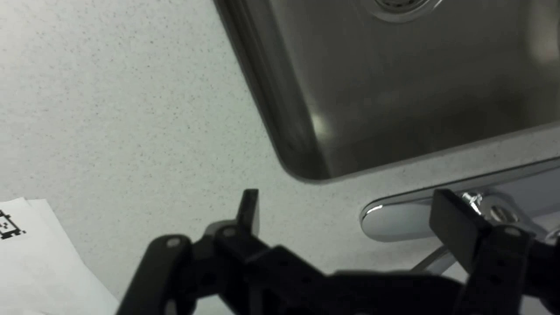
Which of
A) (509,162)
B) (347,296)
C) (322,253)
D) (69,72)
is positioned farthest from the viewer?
(322,253)

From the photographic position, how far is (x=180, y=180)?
1.157 ft

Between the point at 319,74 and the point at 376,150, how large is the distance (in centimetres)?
13.1

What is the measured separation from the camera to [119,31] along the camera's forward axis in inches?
10.97

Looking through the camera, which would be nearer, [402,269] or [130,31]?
[130,31]

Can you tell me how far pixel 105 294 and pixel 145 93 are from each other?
32.1 cm

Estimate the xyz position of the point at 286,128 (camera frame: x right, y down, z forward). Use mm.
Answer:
(7, -41, 446)

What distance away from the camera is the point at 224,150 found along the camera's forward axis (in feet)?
1.088

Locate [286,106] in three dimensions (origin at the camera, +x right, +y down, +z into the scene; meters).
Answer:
(0.007, -0.071, 0.442)

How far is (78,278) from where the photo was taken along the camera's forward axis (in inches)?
17.47

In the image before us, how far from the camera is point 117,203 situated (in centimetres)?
37.4

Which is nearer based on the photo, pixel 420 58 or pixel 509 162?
pixel 509 162

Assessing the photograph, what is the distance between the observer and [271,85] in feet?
1.385

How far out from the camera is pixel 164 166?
345 mm

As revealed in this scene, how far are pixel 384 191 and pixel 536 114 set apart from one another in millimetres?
212

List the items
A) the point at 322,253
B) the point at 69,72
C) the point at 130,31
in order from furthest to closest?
1. the point at 322,253
2. the point at 69,72
3. the point at 130,31

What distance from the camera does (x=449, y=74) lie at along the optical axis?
1.414 ft

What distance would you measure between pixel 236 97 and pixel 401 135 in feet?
0.805

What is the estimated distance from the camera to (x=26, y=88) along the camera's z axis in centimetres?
30.9

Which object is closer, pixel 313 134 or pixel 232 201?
pixel 232 201

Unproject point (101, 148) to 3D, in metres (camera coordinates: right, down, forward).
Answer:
(-0.189, -0.010, 0.338)

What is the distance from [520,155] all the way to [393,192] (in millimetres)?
125
